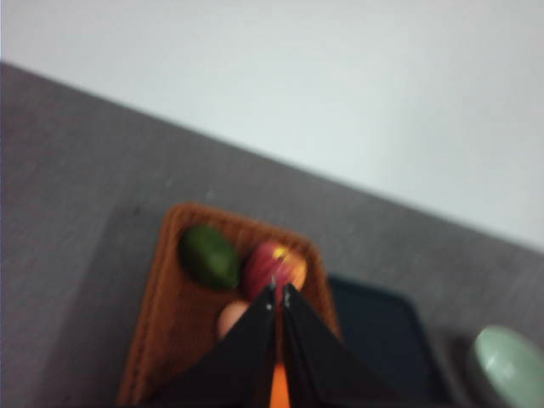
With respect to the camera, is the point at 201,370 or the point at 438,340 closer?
the point at 201,370

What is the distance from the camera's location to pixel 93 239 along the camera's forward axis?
17.55 inches

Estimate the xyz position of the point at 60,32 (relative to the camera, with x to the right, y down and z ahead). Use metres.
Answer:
(-0.360, -0.277, 0.628)

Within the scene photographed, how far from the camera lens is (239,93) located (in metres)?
0.72

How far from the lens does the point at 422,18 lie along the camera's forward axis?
2.179ft

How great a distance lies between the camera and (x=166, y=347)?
1.201ft

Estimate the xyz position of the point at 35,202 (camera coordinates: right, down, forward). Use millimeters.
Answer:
(-286, -1, 449)

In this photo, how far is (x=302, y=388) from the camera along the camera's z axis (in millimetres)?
82

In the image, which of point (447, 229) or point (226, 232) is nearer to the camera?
point (226, 232)

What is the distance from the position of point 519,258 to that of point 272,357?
104.0 cm

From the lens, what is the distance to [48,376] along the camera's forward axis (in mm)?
320

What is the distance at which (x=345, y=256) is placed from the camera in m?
0.64

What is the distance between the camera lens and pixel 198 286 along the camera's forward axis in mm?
442

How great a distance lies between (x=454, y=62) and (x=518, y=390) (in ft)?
1.82

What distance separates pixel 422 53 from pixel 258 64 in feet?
0.97

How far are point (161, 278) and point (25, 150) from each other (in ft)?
0.98

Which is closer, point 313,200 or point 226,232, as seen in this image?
point 226,232
